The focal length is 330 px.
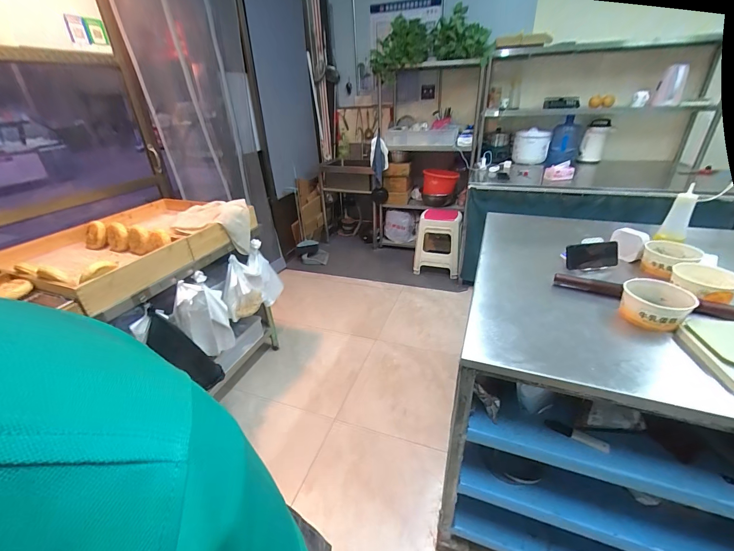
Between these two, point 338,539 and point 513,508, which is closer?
point 513,508

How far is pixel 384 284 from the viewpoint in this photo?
272.0 centimetres

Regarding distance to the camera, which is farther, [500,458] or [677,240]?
[677,240]

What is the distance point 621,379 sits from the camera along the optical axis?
63.1 centimetres

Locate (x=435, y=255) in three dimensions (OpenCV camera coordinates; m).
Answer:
(0.574, -0.165, 2.731)

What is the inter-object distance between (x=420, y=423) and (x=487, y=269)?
35.26 inches

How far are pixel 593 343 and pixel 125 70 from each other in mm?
2473

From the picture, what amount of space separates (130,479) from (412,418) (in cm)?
161.7

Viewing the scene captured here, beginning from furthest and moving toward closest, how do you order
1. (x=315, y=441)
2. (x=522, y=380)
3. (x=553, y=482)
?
(x=315, y=441) > (x=553, y=482) > (x=522, y=380)

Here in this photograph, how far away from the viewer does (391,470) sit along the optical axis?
1.355 metres

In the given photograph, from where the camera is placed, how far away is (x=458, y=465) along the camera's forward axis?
2.845 ft

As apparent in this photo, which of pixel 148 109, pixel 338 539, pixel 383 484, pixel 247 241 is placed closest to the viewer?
pixel 338 539

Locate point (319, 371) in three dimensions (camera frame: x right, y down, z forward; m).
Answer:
(-0.272, 0.542, 1.844)

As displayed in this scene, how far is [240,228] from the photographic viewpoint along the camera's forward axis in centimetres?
157.6

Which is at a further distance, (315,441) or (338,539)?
(315,441)

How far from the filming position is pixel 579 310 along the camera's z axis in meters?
0.828

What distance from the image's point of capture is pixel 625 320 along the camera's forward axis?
2.582ft

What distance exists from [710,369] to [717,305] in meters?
0.234

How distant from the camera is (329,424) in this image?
5.042 ft

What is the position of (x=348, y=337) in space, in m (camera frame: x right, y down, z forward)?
(-0.118, 0.398, 2.104)

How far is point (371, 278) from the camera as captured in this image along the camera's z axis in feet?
9.318

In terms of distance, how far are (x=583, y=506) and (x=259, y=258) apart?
1558 millimetres

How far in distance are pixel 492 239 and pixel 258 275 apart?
109.8 cm
